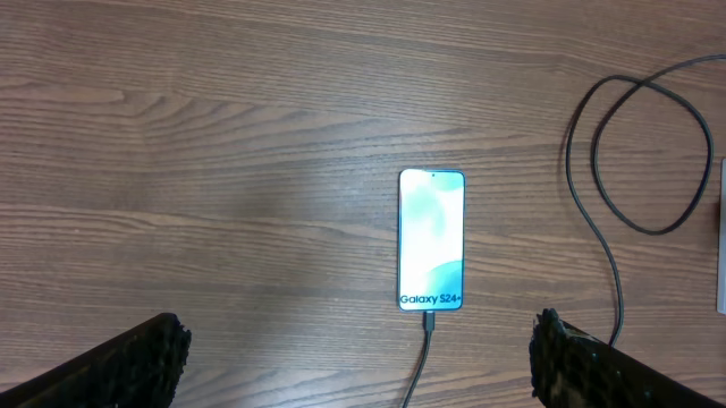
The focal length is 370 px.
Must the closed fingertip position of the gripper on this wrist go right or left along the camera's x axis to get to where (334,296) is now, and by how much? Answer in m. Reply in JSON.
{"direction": "left", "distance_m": 0.032}

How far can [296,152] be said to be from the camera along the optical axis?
0.401 metres

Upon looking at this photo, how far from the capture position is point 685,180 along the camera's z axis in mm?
472

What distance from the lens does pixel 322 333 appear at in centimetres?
40.6

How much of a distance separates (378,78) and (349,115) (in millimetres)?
53

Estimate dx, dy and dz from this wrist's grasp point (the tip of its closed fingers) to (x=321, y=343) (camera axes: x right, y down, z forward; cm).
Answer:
(-4.6, 12.0, 31.1)

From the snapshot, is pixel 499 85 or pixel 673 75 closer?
pixel 499 85

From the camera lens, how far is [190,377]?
387 millimetres

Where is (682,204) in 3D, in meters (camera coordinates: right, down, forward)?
(0.411, 0.000, 0.471)

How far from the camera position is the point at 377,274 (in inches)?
16.31

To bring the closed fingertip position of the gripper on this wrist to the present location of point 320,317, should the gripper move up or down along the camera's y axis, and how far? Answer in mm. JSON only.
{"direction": "down", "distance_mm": 91}

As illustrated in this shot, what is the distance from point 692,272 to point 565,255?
0.606 feet

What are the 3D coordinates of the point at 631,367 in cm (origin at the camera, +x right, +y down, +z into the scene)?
(4.9, 3.0, 6.7)

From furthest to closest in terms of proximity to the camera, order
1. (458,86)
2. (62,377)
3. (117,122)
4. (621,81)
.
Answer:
1. (621,81)
2. (458,86)
3. (117,122)
4. (62,377)

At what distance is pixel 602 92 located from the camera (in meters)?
0.454

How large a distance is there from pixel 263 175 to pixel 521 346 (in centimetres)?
36.2

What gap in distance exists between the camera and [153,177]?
381 millimetres

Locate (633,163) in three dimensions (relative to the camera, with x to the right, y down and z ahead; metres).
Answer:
(0.340, -0.052, 0.461)

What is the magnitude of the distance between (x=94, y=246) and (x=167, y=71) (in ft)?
0.638

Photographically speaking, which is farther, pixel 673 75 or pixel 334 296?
pixel 673 75

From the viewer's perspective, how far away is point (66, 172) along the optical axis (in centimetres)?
36.9

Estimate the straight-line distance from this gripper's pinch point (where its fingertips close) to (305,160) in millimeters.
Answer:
324

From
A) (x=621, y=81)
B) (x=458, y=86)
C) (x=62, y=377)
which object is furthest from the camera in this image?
(x=621, y=81)

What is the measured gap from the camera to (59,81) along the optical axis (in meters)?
0.368

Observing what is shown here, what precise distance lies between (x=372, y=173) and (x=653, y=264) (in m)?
0.381

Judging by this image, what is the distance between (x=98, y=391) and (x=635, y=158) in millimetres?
564

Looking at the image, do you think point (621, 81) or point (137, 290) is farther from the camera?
point (621, 81)
